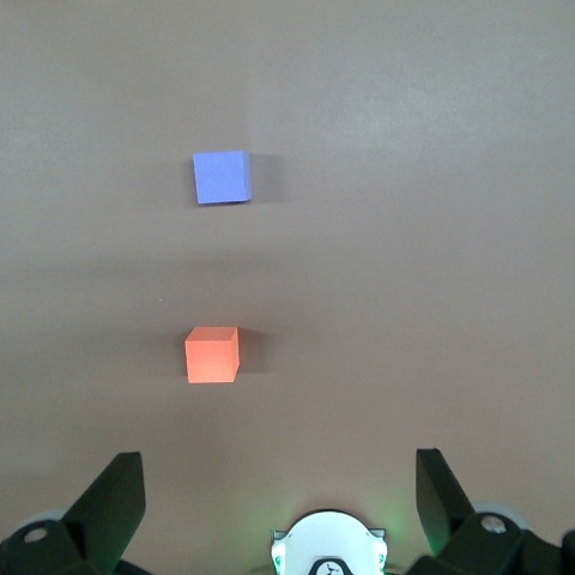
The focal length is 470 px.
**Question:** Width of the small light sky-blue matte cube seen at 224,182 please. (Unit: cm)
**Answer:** 6.7

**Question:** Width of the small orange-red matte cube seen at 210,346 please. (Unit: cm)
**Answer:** 6.8

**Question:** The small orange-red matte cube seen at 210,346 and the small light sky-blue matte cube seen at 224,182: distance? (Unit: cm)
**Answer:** 21.4

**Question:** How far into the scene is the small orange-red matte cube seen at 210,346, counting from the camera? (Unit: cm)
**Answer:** 61.4

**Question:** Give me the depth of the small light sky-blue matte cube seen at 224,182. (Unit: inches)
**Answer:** 22.5

